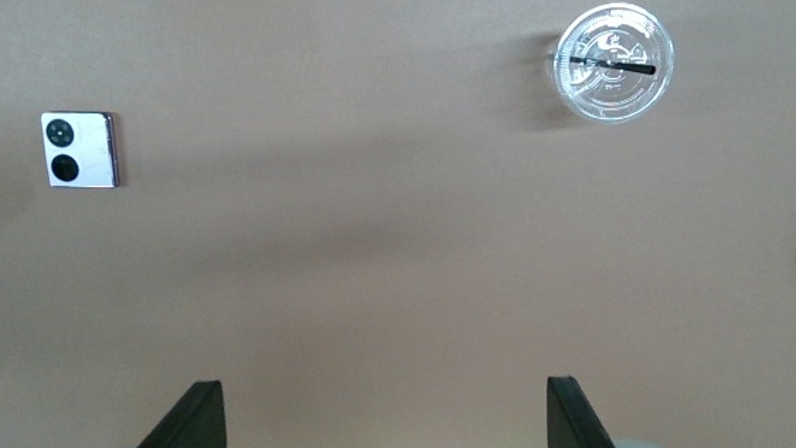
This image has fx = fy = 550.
Would nudging the phone rightward in the camera's view give it more room from the black straw?
Answer:
no
Someone sharing the camera's viewpoint is told to glance toward the phone. With 12 o'clock straight ahead, should they glance nearer 3 o'clock or 9 o'clock?
Answer:
9 o'clock
To reach the black straw from the image centre, should the gripper move towards or away from the image's left edge?
Answer:
away from
If you slide a card upward over the picture from the bottom, which of the black straw or the phone disappears sooner?
Answer:
the phone
